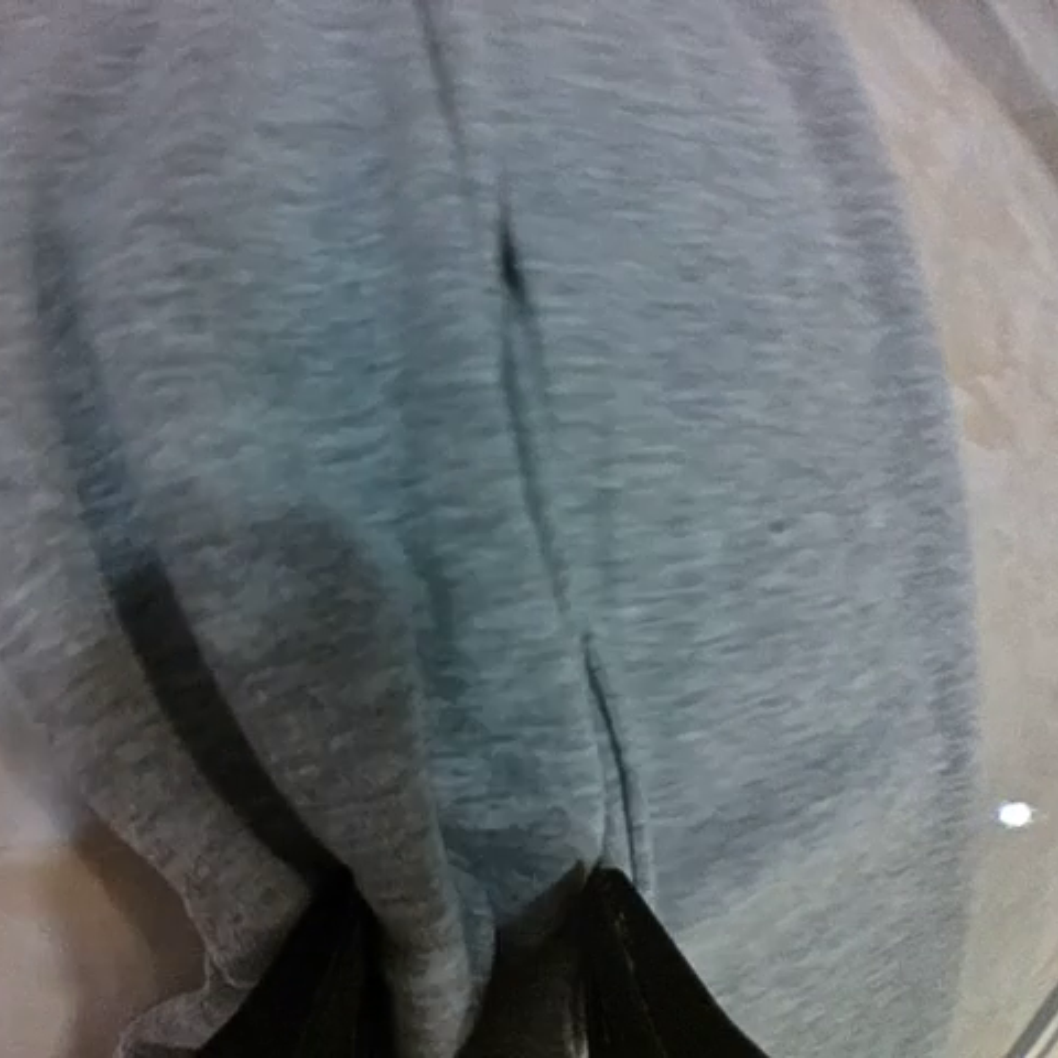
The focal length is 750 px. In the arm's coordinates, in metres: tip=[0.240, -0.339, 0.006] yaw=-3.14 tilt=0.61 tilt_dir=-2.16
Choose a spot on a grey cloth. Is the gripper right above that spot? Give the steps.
Grey cloth: at (466, 358)
Where the gripper would land: (475, 901)
Offset right in the picture ≈ 0.000 m
Offset up in the picture ≈ 0.076 m
Picture right, in the arm's axes = (cos(yaw), sin(yaw)) = (cos(-3.14), sin(-3.14)) = (-1.000, -0.002)
Picture up, in the arm's axes = (-sin(yaw), cos(yaw)) = (0.002, -1.000)
Move = offset right × picture right + offset up × picture up = 0.000 × (-1.000, -0.002) + 0.076 × (0.002, -1.000) = (0.000, -0.076) m
Goal = tip + move = (0.240, -0.339) + (0.000, -0.076) = (0.240, -0.415) m
Length of the move = √(0.000² + (-0.076)²) = 0.076 m
Lined up (within 0.02 m)? 0.076 ≥ 0.02, so no
